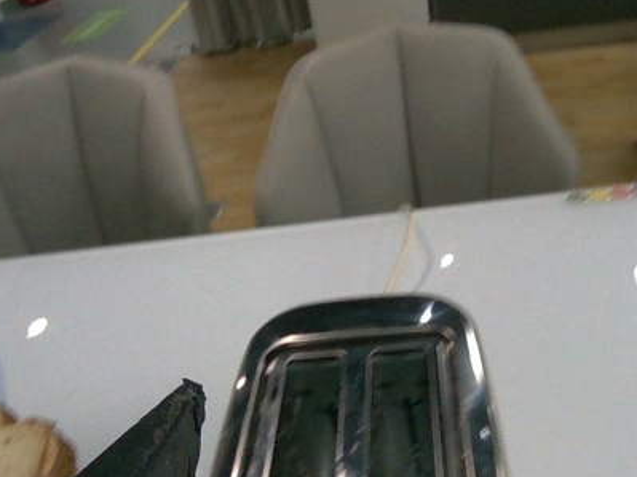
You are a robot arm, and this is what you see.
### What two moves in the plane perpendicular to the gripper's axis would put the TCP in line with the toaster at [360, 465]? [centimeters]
2.2 cm to the left; 19.5 cm down

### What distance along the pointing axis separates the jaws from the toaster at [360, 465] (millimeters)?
154 mm

